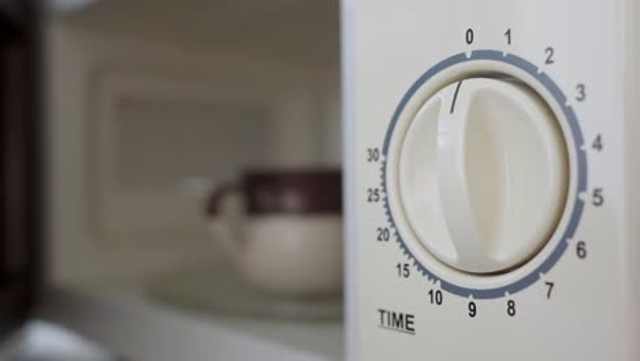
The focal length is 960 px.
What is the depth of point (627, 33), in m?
0.228
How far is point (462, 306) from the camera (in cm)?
24.5
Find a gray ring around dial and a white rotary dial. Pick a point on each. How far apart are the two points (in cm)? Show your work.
Gray ring around dial: at (579, 153), depth ≈ 23.3 cm
White rotary dial: at (483, 174), depth ≈ 24.4 cm
Gap in the image plane ≈ 2.2 cm
Depth gap = 24.4 - 23.3 = 1.1 cm
Straight-line distance = sqrt(gap in the image plane^2 + depth gap^2) = sqrt(2.2^2 + 1.1^2) = 2.5 cm
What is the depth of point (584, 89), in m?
0.232
